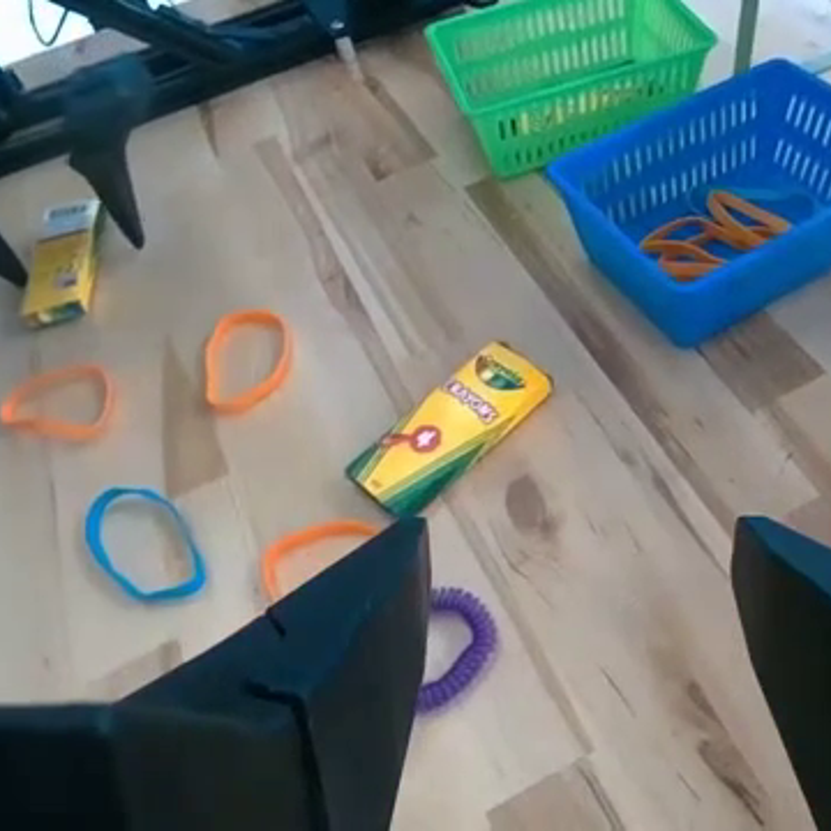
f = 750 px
Prompt: Where, left or right, would the green basket at pixel (548, 91) be in a top-bottom flipped copy of the picture?
A) right B) left
Response: A

Prompt: To keep clear of the purple coil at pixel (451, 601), which way should the gripper head, right or left, from the camera's view?
A) left B) right
Response: B

Prompt: Taking the gripper as zero, is the purple coil's sideways error toward the camera's right or left?
A) right B) left
Response: B

